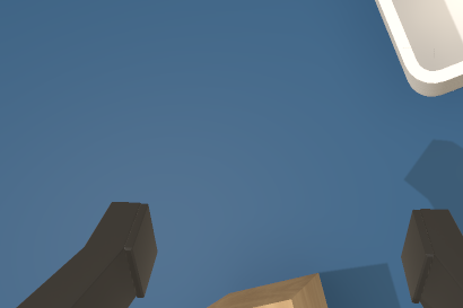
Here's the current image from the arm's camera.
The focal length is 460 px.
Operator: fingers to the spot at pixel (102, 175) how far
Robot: 7.6 inches
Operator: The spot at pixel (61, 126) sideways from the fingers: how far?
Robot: left 5.9 inches
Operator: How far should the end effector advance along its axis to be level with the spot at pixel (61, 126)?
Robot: 6.0 inches
